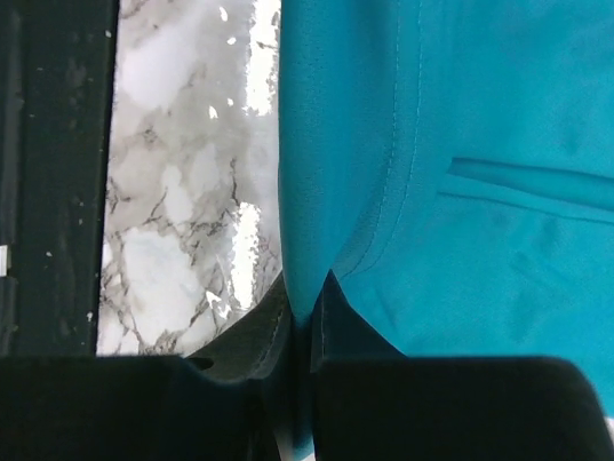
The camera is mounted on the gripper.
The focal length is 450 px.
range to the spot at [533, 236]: 0.194 m
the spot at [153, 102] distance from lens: 0.210 m
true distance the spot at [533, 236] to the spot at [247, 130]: 0.137 m
